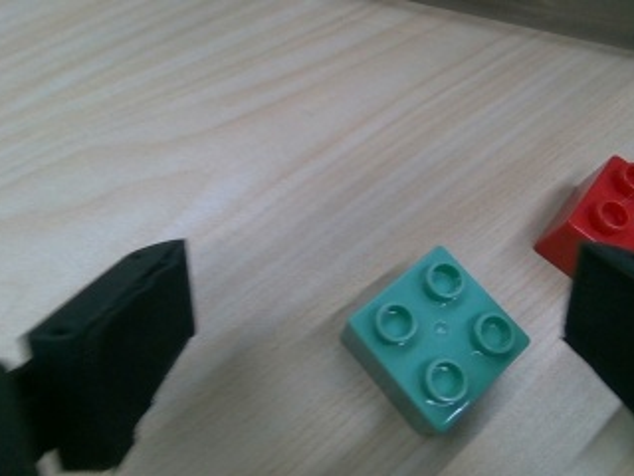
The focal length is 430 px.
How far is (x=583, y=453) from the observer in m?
0.106

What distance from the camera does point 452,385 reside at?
9.8 centimetres

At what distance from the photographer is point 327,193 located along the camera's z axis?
0.134m

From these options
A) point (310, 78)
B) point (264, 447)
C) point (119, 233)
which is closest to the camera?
point (264, 447)

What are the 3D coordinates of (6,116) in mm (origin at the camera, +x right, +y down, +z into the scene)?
(-97, -38, 140)

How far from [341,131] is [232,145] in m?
0.036

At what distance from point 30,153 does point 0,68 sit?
3.7cm

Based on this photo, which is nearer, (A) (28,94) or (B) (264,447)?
(B) (264,447)

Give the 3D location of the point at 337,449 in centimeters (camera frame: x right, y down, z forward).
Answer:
(0.5, 5.2, 10.5)

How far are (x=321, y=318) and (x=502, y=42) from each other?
0.131 metres

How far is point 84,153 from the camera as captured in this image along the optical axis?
13.5 cm

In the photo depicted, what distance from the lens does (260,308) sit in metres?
0.118

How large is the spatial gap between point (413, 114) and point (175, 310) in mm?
105

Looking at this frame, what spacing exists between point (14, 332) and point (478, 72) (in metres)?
0.168

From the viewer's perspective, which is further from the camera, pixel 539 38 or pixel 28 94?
pixel 539 38

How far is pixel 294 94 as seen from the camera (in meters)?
0.149

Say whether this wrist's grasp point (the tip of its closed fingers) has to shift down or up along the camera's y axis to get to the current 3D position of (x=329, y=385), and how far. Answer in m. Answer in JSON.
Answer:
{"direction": "down", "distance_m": 0.031}

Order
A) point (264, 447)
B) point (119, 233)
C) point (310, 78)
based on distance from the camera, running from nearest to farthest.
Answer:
point (264, 447)
point (119, 233)
point (310, 78)

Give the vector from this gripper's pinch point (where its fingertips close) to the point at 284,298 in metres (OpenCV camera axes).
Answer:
(-0.025, 0.009, 0.007)

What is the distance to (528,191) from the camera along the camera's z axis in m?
0.138

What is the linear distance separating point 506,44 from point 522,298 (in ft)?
0.343

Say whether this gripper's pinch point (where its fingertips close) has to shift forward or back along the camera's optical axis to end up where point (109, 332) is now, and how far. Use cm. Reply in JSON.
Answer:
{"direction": "back", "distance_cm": 4.8}

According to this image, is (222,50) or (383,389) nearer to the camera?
(383,389)

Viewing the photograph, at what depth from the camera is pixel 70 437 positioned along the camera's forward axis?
6.4cm

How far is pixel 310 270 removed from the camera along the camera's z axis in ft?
0.404

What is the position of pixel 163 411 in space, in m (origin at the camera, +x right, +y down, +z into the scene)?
(-0.037, 0.042, 0.107)

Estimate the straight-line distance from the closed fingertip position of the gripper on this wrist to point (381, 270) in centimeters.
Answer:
1.2
